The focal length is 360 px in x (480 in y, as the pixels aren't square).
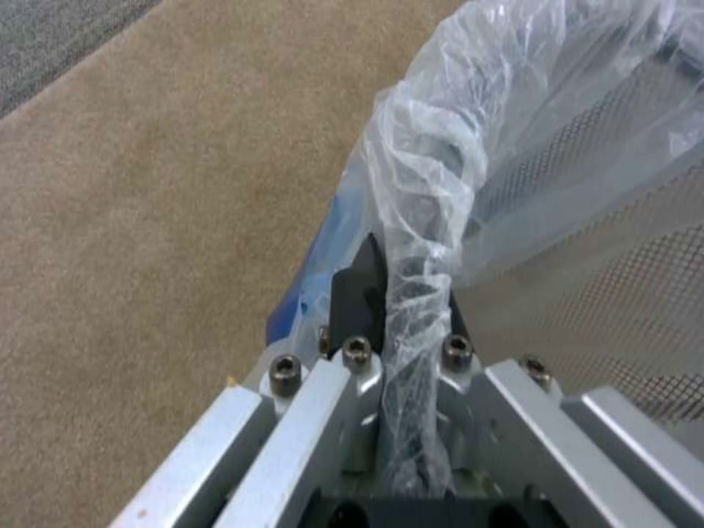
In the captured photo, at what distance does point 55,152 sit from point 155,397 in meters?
0.257

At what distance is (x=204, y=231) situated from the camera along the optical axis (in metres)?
0.425

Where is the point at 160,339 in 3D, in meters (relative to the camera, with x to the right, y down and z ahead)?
(-0.203, 0.056, 0.380)

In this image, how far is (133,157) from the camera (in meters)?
0.436

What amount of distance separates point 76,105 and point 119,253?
0.169 meters

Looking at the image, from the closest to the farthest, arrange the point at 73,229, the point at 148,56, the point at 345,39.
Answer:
the point at 73,229 → the point at 148,56 → the point at 345,39

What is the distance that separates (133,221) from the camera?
1.355 ft

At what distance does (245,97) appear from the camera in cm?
49.2

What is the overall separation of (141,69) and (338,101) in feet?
0.869

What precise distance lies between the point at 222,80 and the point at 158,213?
170 mm

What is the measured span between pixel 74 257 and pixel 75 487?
177 mm

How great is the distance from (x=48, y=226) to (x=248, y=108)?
250 millimetres

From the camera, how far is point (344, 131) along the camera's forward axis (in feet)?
1.657

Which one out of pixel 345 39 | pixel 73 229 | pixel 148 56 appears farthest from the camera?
pixel 345 39

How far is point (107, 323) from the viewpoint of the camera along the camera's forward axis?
14.76 inches

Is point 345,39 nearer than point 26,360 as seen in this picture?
No

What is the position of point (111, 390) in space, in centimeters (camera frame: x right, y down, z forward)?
(-24.1, 9.0, 35.7)

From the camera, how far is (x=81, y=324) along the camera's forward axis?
370 millimetres

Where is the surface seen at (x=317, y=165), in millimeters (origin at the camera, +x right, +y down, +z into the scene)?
(-48, -103, 481)

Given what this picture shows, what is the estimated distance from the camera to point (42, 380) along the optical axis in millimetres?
349

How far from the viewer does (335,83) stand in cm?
52.9

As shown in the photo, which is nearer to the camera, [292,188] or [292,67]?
[292,188]

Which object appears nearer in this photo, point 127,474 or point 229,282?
point 127,474
